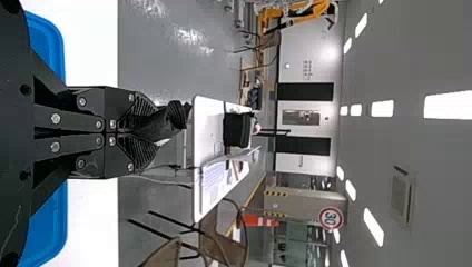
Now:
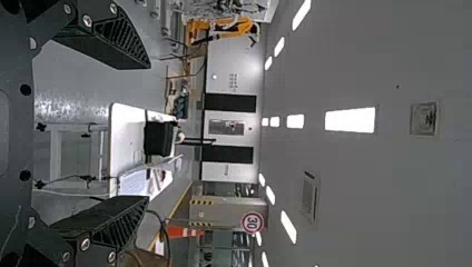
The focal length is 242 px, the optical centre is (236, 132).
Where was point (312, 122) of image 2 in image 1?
[404, 110]
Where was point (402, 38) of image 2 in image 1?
out of view
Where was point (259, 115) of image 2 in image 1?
[337, 103]
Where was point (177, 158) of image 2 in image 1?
[255, 150]
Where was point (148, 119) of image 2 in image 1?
[226, 111]
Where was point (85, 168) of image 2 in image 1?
[172, 158]
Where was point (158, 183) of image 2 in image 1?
[236, 173]
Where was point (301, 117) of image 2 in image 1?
[390, 103]
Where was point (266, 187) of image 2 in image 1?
[345, 181]
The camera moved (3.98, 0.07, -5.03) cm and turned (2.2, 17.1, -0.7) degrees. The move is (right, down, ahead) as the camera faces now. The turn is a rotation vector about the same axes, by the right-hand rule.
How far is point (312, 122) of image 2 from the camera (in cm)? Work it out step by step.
Match in image 1: (404, 110)
Lens distortion: small
With the camera's turn undone = (404, 110) rotated by (-2.2, -17.1, 0.7) degrees = (313, 123)
Parallax in x = 313 - 312 = 1 px, too small to triangulate
Depth by eye: about 439.7 cm
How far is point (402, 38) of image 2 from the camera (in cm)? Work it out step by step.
Match in image 1: out of view, so can't triangulate
Depth by eye: about 214.9 cm
